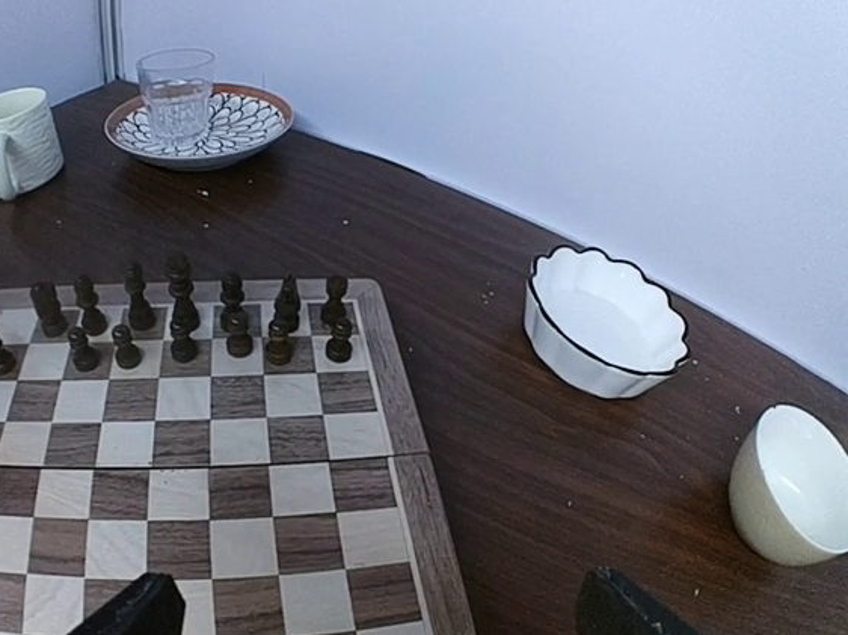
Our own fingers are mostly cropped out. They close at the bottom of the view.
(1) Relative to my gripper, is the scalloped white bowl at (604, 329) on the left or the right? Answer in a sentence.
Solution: The side of the gripper that the scalloped white bowl at (604, 329) is on is the right.
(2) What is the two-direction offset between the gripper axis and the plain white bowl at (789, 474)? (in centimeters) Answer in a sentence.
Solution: The sideways and vertical offset from the gripper's axis to the plain white bowl at (789, 474) is 31.0 centimeters right and 12.3 centimeters down.
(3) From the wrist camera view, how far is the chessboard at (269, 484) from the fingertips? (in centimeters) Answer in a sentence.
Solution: The separation between the fingertips and the chessboard measures 16.0 centimeters.
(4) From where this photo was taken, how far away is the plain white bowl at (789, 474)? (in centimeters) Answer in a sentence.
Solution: The camera is separated from the plain white bowl at (789, 474) by 28.4 centimeters.
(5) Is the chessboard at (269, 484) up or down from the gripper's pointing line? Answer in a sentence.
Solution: In the gripper's own frame, pointing straight at the chessboard at (269, 484) requires the gripper to move down.
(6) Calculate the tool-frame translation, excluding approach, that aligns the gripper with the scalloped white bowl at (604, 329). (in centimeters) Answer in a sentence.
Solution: In the tool frame, pointing the fingers straight at the scalloped white bowl at (604, 329) calls for a shift of 18.8 centimeters right and 6.7 centimeters down.
